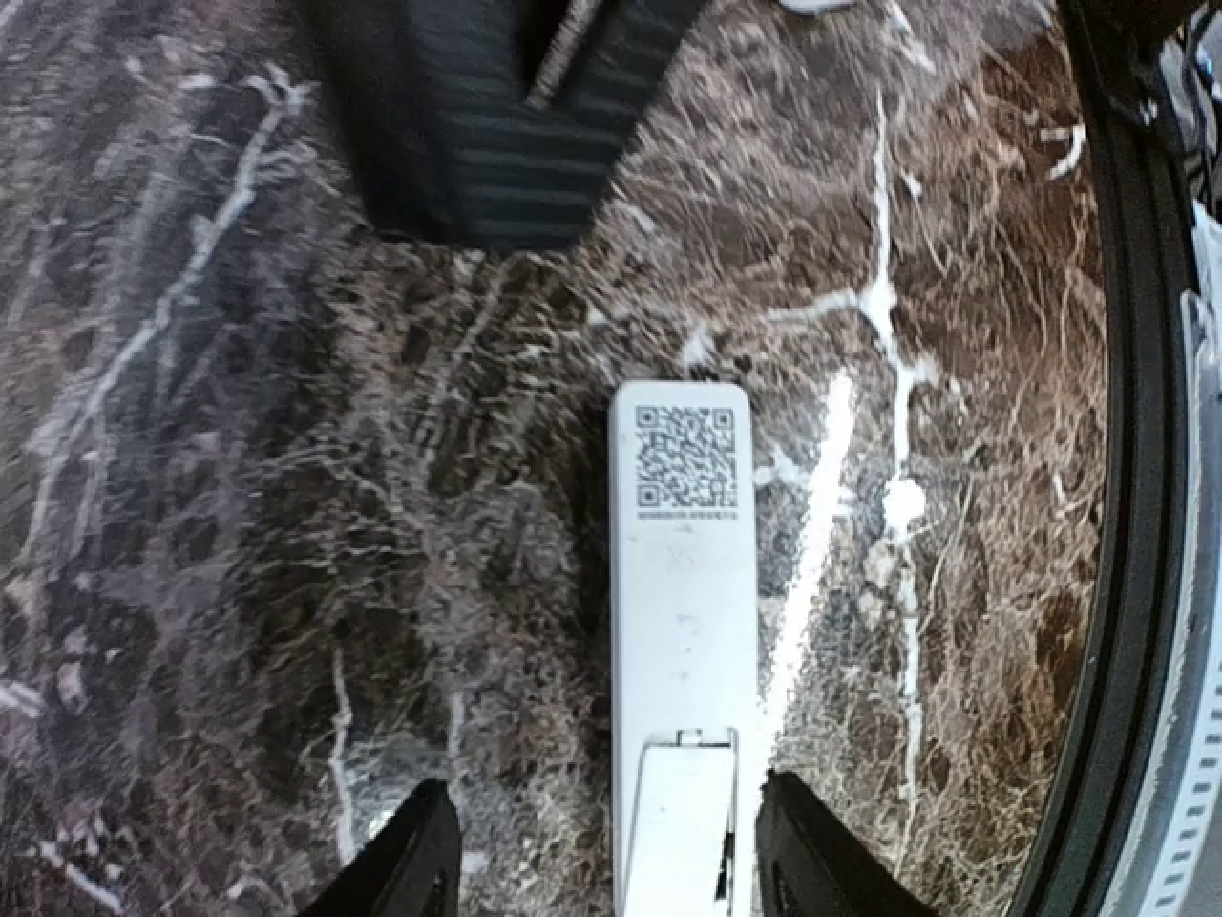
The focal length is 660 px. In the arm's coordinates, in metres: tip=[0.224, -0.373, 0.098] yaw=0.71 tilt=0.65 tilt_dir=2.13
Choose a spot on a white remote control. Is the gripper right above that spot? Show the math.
White remote control: pixel (684, 625)
Spot straight below the gripper: (578, 723)
Gap right in the image ≈ 0.026 m
Gap up in the image ≈ 0.027 m
Image right, in the arm's axes = (cos(yaw), sin(yaw)) = (cos(0.71), sin(0.71)) = (0.758, 0.652)
Image up, in the arm's axes = (-sin(yaw), cos(yaw)) = (-0.652, 0.758)
Move = gap right × image right + gap up × image up = 0.026 × (0.758, 0.652) + 0.027 × (-0.652, 0.758) = (0.002, 0.037) m
Target = tip + move = (0.224, -0.373) + (0.002, 0.037) = (0.226, -0.336) m
Distance to move = √(0.002² + 0.037²) = 0.037 m
Lined up (within 0.02 m)? 0.037 ≥ 0.02, so no
